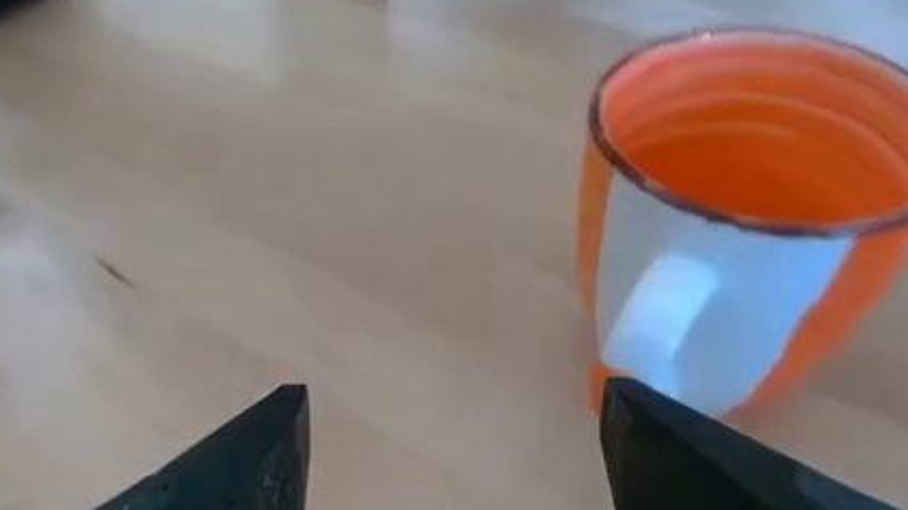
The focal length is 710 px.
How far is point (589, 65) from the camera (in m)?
0.382
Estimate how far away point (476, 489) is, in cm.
23.1
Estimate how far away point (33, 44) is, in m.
0.463
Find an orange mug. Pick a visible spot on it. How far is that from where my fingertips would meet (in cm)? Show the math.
Where the fingertips would meet: at (464, 414), depth ≈ 10.9 cm
Orange mug: at (779, 152), depth ≈ 21.2 cm
Forward = object depth - fingertip depth = 21.2 - 10.9 = 10.3 cm
Right of the fingertips ≈ 10.5 cm
Down from the fingertips ≈ -6.2 cm
Total distance = sqrt(forward^2 + right^2 + down^2) = sqrt(10.3^2 + 10.5^2 + (-6.2)^2) = 16.0 cm
